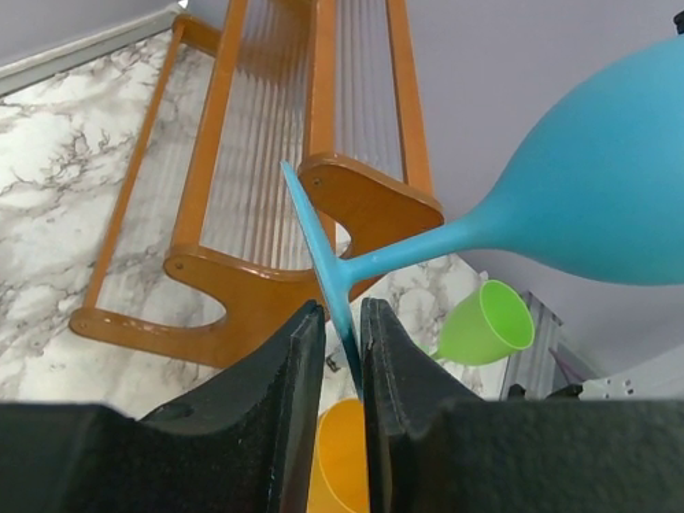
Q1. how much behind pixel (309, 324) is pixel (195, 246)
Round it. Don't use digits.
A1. Twenty-nine centimetres.

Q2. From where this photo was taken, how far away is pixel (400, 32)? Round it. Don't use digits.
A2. Fifty-one centimetres.

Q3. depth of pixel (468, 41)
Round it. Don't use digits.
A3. Seventy-three centimetres.

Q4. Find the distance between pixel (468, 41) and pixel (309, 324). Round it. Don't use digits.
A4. Seventy-one centimetres.

